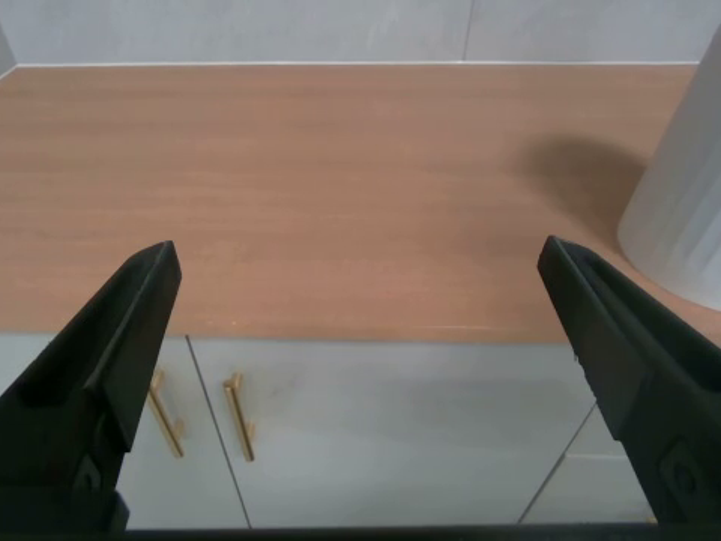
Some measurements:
am i right that the spot at x=555, y=442 is further from camera than the spot at x=622, y=95
True or false?
False

Between the spot at x=110, y=68 and the spot at x=600, y=211, which is nearer the lens?
The spot at x=600, y=211

From this vantage point, how far off is the spot at x=561, y=424? Roughly is fine. Write numbers in words.
Twenty-two inches

Of the spot at x=536, y=398 and the spot at x=472, y=45, which is a longer way from the camera?
The spot at x=472, y=45

